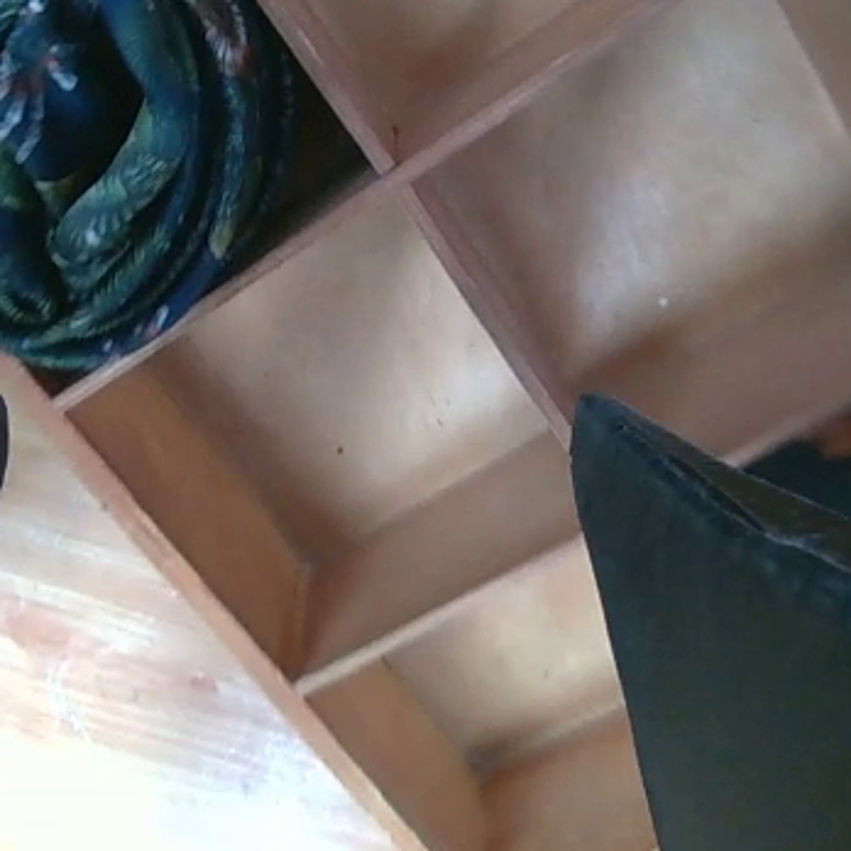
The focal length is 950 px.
How far to the left or right of where the gripper is pointing is the wooden compartment tray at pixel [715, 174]? In millimetres, please. Answer in JSON. Use signs: + is right.
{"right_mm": 92}
How far forward must the end effector still travel before its fingertips draw level with the wooden compartment tray? In millimetres, please. Answer in JSON.
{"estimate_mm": 73}
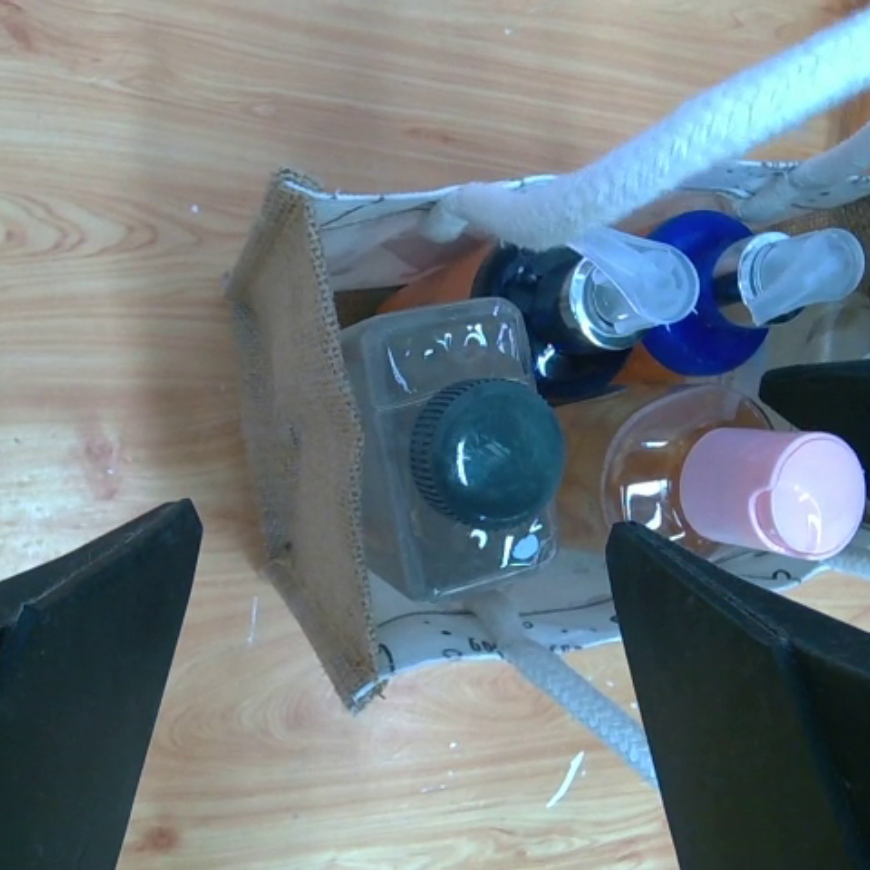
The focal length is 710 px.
How far to the left or right of where the gripper is pointing is the bag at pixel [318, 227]? In millimetres, please. Answer in JSON. Use signs: + is right.
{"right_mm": -21}
How far forward must the end effector still travel before its fingertips draw level with the bag? In millimetres, please. Answer in JSON.
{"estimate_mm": 66}
